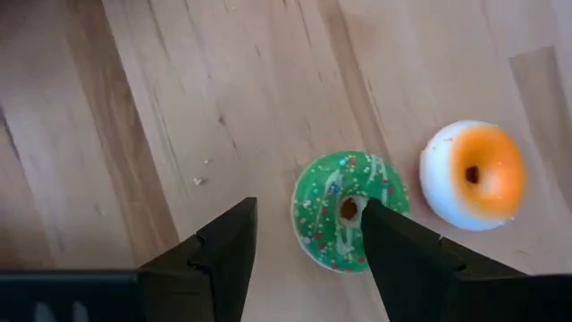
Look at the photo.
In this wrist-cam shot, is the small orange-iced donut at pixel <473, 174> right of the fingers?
Yes.
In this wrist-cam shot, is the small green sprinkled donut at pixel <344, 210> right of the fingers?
Yes.
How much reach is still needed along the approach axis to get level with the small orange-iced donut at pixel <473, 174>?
About 0.010 m.
